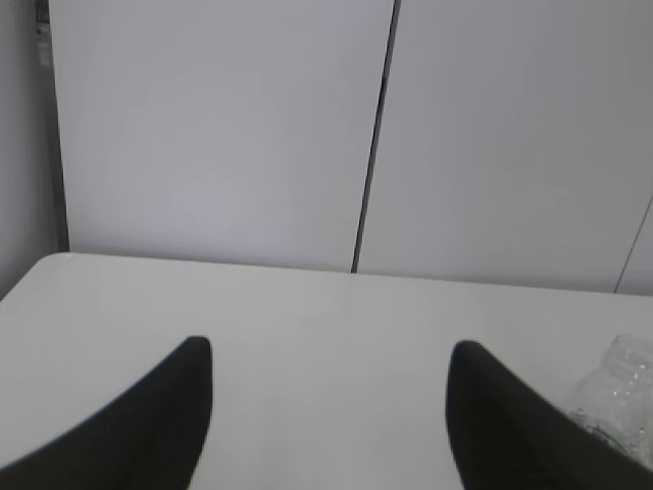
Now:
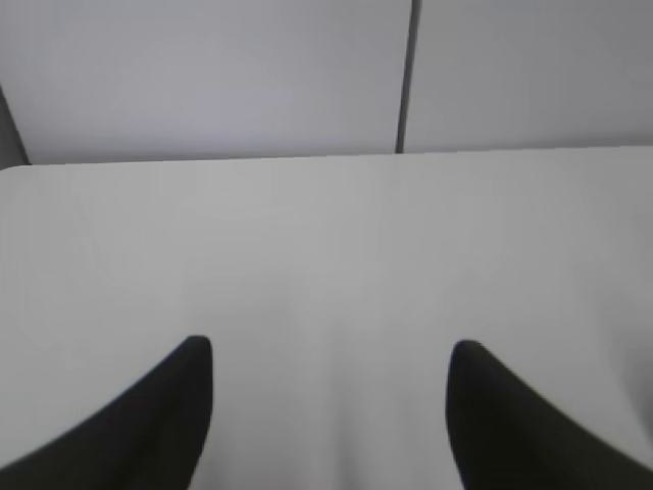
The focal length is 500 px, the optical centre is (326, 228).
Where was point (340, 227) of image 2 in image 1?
[303, 321]
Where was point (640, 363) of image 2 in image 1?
hidden
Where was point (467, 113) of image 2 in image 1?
[404, 250]
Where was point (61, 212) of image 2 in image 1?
[94, 291]
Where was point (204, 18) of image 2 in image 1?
[224, 166]
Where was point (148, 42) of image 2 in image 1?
[181, 177]
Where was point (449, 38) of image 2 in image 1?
[392, 197]
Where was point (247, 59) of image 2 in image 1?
[249, 195]
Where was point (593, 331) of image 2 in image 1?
hidden
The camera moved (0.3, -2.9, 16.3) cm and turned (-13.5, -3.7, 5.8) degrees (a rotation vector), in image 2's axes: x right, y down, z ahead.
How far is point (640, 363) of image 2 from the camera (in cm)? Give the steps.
Match in image 1: hidden, so can't triangulate
Estimated depth ≈ 31.3 cm
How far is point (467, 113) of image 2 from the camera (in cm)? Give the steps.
Match in image 1: (404, 250)
Lens distortion: small
Corrected for the turn = (404, 250) rotated by (13.5, 3.7, -5.8) degrees = (435, 121)
Disparity in x = 435 − 467 = -32 px
Pixels from centre = 435 − 326 = 109 px
Depth = (focal length × move right − pixels from centre × move ahead) / disparity = (500 × 0.3 − 109 × 16.3) / (-32) = (150 − 1776.7) / (-32) = -1626.7 / (-32) = 50.8 cm
